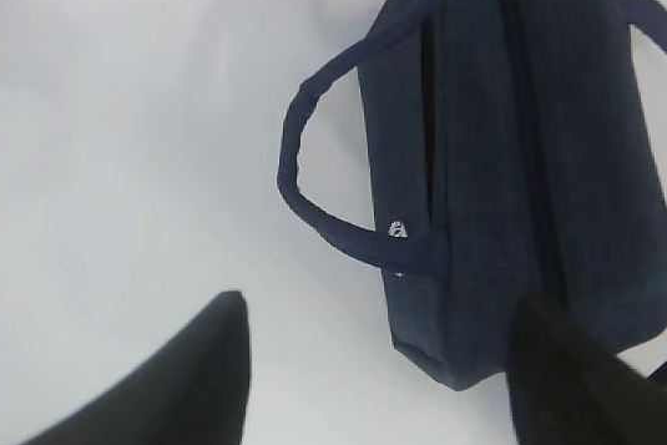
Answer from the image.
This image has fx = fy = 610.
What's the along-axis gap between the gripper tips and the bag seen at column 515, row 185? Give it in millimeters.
Estimated 179mm.
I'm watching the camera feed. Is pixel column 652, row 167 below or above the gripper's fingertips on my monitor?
In the photo, pixel column 652, row 167 is above the gripper's fingertips.
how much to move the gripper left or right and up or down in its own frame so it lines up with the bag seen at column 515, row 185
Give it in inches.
It's 2.7in right and 1.6in down.
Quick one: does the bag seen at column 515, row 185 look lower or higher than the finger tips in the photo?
In the photo, the bag seen at column 515, row 185 appears higher than the finger tips.
